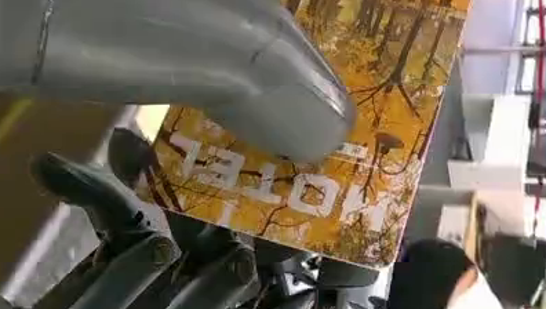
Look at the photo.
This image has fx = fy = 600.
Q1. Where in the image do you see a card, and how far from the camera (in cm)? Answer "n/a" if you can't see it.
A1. x=385, y=53, 12.5 cm

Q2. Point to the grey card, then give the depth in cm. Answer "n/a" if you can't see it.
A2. n/a

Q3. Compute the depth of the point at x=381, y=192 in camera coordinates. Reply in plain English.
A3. The estimated depth of the point at x=381, y=192 from the camera is 11.7 cm.

